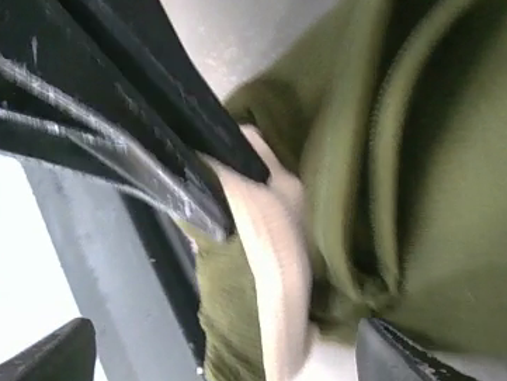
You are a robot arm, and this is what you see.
The axial distance from the jaws to the ribbed green cloth at x=479, y=123 is 17 millimetres.
The ribbed green cloth at x=479, y=123 lies to the gripper's right.
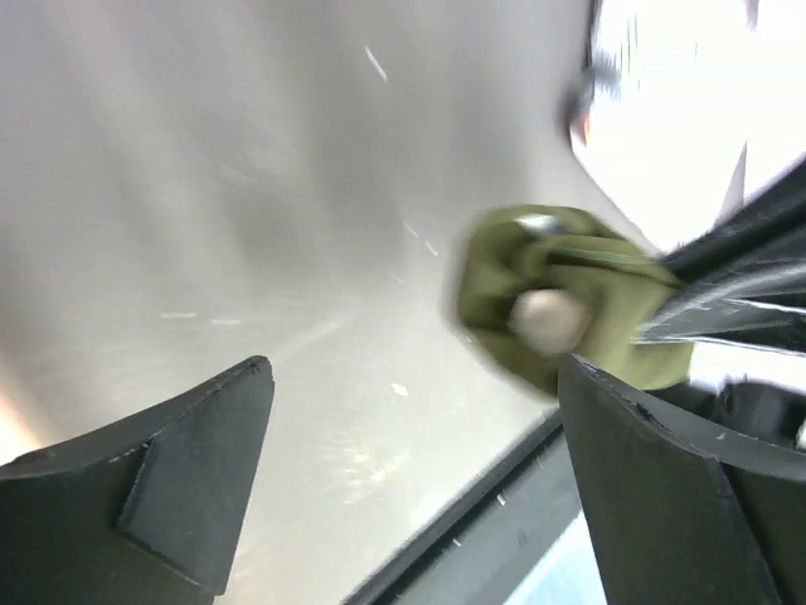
The axial distance from the jaws to the ribbed green cloth at x=588, y=261 is 45 millimetres.
The ribbed green cloth at x=588, y=261 lies to the gripper's right.
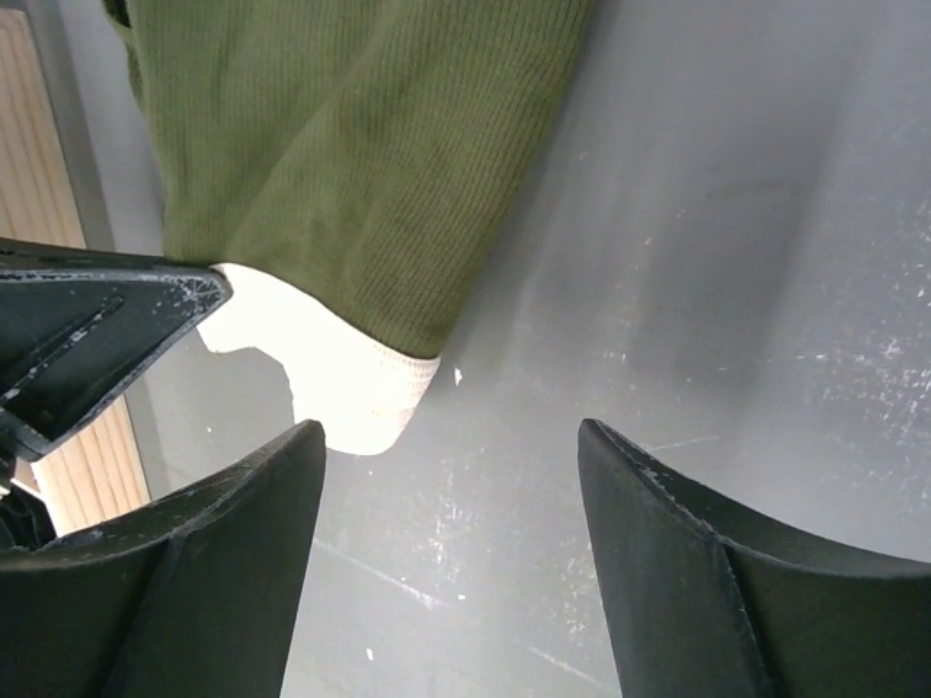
The axial distance from the jaws to the ribbed green cloth at x=346, y=144 is 68 millimetres.
The ribbed green cloth at x=346, y=144 lies to the gripper's left.
